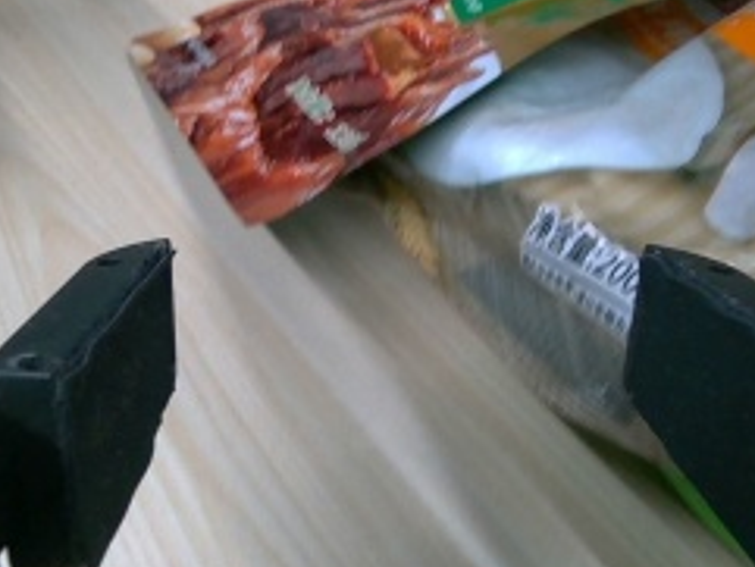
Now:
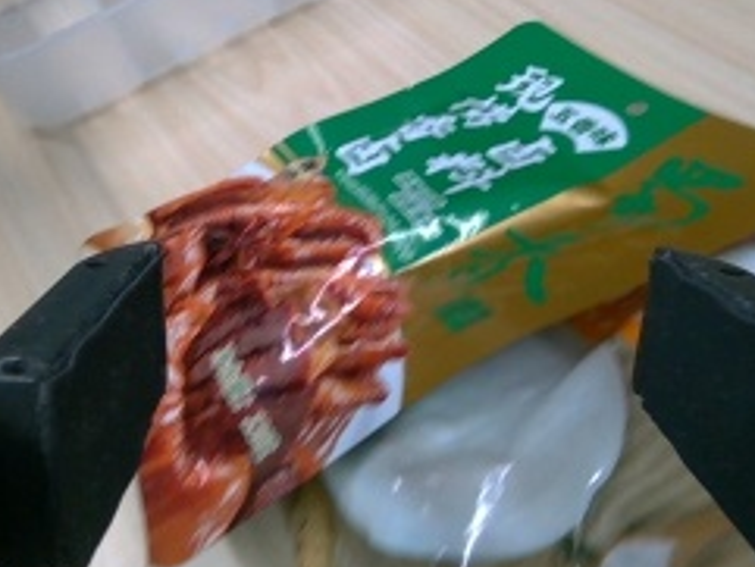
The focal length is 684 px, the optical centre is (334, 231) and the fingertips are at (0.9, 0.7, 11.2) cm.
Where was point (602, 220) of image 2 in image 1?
out of view
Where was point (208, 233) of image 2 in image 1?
[264, 15]
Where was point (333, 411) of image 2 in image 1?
[425, 99]
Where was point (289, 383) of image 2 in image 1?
[370, 102]
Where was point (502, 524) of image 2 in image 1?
[621, 146]
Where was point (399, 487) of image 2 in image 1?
[509, 131]
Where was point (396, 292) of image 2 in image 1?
[471, 28]
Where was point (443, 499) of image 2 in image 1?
[557, 132]
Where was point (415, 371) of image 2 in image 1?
[509, 50]
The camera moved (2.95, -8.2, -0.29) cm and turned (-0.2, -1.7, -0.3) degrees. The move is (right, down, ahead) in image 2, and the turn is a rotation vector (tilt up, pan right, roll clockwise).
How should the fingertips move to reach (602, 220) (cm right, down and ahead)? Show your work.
Same point in image 1: out of view, so can't triangulate
Depth by eye ~ 21.8 cm
Right of the camera = (x - centre x) * depth / focal length = (602 - 334) * 21.8 / 684 = 8.5 cm
Down from the camera = (y - centre y) * depth / focal length = (220 - 231) * 21.8 / 684 = -0.4 cm
Offset = (right, down, depth) - fingertips = (8.5, -0.4, 21.8) - (0.9, 0.7, 11.2) = (7.6, -1.1, 10.6) cm
Would closing now pinch that exact spot? no
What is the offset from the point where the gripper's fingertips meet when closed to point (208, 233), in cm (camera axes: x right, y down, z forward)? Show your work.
Same point in image 1: (264, 15)
Lens distortion: small
With the camera's turn undone = (264, 15) rotated by (0.2, 1.7, 0.3) degrees = (286, 13)
Shift in y = 13 - 233 = -220 px
Pixels from centre = 13 - 231 = -218 px
Depth = (focal length * move down - pixels from centre * move ahead) / shift = (684 * (-8.2) - (-218) * (-0.29)) / (-220) = (-5608.8 - 63.22) / (-220) = -5672.02 / (-220) = 25.8 cm
Right of the camera = (x - centre x) * depth / focal length = (208 - 334) * 25.8 / 684 = -4.8 cm
Down from the camera = (y - centre y) * depth / focal length = (233 - 231) * 25.8 / 684 = 0.1 cm
Offset = (right, down, depth) - fingertips = (-4.8, 0.1, 25.8) - (0.9, 0.7, 11.2) = (-5.7, -0.6, 14.6) cm
Would closing now pinch that exact spot? no
